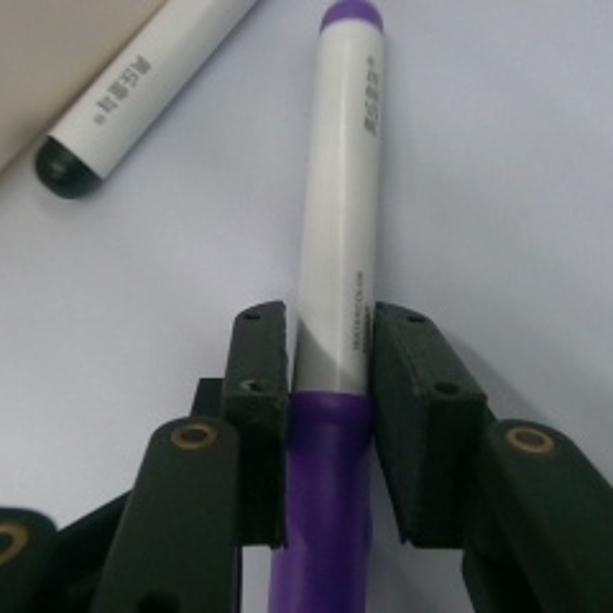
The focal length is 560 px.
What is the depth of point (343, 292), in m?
0.093
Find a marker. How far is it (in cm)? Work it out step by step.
Pixel: (103, 126)
Edge pixels: (113, 61), (165, 106)
Size in pixels = sqrt((165 - 113)^2 + (106 - 61)^2) = 69 px
Physical size: about 1.5 cm
Depth = focal length * physical size / size in pixels = 560 * 1.5 / 69 = 12.2 cm
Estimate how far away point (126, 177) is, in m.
0.129
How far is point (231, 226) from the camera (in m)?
0.124
